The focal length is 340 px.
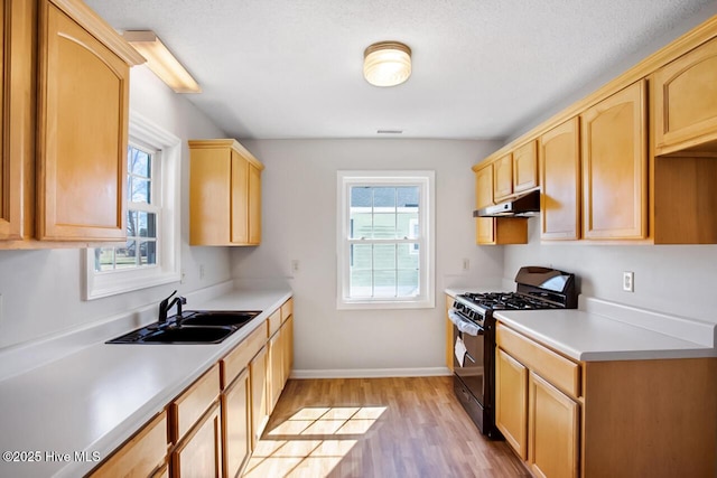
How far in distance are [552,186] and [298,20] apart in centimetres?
181

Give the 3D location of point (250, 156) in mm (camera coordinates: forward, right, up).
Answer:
(3031, -960, 736)

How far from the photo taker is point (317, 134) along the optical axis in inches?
134

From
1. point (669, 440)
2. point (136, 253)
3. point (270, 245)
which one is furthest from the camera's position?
point (270, 245)

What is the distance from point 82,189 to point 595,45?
247 centimetres

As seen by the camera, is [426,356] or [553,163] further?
[426,356]

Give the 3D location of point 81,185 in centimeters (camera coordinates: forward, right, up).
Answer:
(112, -91, 18)

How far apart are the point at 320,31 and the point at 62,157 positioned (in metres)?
1.26

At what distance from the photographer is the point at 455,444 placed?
235cm

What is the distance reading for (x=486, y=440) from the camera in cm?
241

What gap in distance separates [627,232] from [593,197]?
0.32 meters

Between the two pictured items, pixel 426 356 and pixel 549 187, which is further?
pixel 426 356

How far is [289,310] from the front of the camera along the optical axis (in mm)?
3332

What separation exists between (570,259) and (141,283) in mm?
2888

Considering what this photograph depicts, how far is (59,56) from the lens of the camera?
3.43 ft

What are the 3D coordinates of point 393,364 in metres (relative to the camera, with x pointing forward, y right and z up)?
(3.54, 0.37, -1.30)

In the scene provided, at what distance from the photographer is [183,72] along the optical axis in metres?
2.06

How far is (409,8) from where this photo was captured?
154 cm

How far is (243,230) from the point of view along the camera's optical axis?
2.89 m

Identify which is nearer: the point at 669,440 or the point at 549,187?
the point at 669,440

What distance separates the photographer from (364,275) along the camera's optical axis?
12.0 feet

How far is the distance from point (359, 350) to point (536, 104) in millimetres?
2755

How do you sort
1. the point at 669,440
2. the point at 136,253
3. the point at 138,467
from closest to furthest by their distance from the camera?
1. the point at 138,467
2. the point at 669,440
3. the point at 136,253
